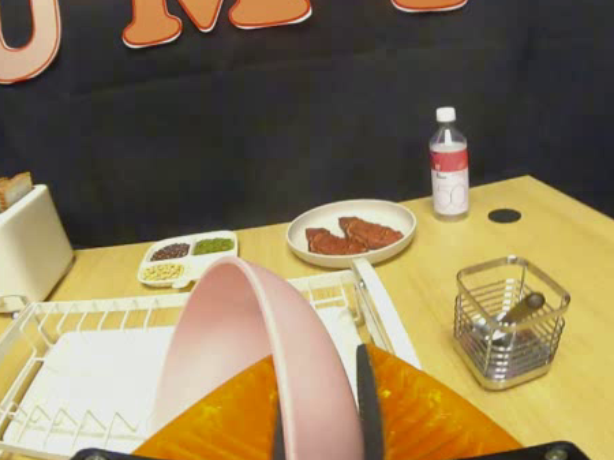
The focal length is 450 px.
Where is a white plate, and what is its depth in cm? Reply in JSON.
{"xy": [385, 213], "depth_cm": 71.8}
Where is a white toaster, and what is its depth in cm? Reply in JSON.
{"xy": [10, 247], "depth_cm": 49.1}
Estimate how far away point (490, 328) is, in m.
0.311
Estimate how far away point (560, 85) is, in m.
0.838
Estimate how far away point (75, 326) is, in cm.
46.4
